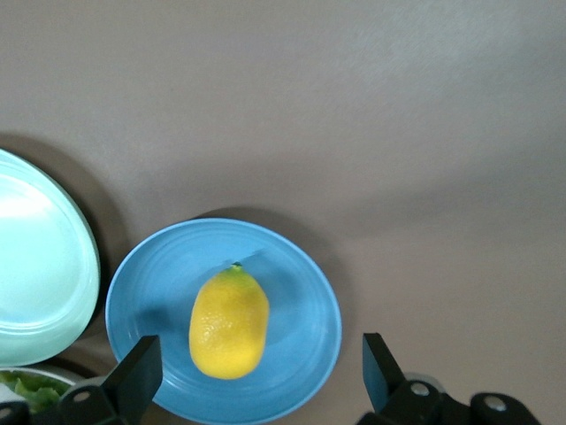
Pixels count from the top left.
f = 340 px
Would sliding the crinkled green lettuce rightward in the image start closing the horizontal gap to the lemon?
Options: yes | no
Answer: yes
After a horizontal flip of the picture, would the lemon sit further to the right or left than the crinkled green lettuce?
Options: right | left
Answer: left
